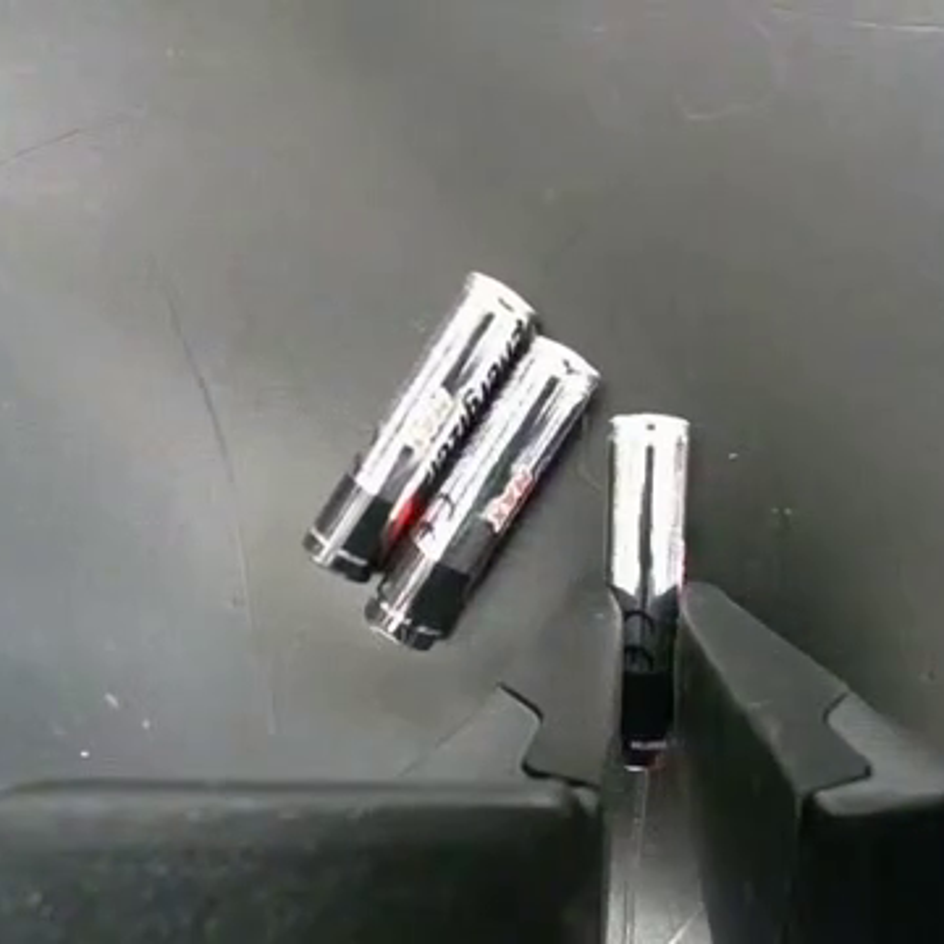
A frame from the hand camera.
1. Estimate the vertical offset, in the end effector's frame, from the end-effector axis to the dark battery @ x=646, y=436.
0.024 m up
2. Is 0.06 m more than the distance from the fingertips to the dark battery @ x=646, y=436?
yes
